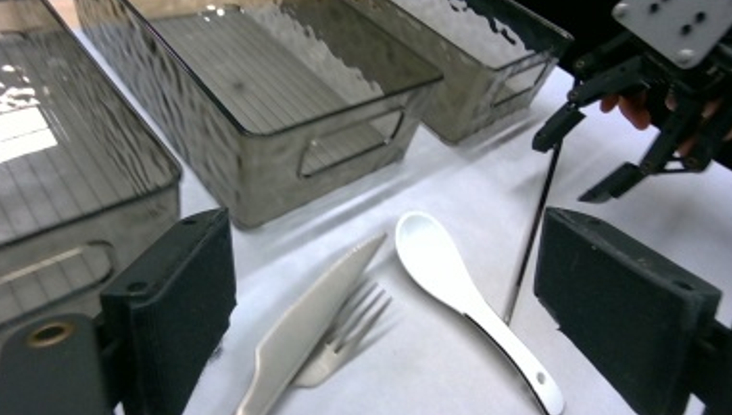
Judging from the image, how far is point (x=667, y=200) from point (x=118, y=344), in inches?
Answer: Roughly 18 inches.
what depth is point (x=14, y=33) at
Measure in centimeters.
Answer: Roughly 30 centimeters.
